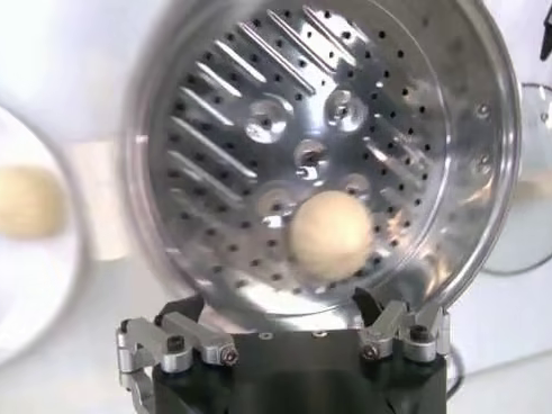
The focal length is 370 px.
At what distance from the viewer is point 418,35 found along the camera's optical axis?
1.068 ft

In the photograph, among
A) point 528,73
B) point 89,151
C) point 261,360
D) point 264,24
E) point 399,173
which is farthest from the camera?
point 528,73

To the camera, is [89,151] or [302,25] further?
[302,25]

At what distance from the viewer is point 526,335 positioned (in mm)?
624

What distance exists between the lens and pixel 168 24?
0.22 metres

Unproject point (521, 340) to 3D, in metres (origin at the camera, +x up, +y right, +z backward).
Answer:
(-0.221, 0.406, -0.622)

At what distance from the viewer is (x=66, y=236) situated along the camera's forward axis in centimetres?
40.3

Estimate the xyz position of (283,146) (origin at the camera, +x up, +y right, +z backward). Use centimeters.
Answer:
(5.1, 0.6, -31.6)

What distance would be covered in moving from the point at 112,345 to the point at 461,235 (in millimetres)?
419

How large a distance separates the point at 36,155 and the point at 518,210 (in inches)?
25.55

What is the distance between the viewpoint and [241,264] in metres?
0.32

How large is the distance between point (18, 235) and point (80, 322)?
0.13 meters

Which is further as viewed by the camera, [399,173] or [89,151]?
[399,173]

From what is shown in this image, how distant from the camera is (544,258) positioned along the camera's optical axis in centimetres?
60.0

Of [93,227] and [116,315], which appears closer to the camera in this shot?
[93,227]

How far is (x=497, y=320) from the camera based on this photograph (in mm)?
603

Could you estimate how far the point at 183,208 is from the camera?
301 mm

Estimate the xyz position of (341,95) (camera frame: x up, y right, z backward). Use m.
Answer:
(0.096, 0.056, -0.324)

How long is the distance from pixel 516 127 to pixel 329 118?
0.14 m

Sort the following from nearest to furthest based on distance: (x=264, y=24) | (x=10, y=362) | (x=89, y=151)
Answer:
(x=89, y=151) < (x=264, y=24) < (x=10, y=362)

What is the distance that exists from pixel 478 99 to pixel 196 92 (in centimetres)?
23.3

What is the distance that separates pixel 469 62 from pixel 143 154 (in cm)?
26.5

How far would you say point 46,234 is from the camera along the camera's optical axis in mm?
398
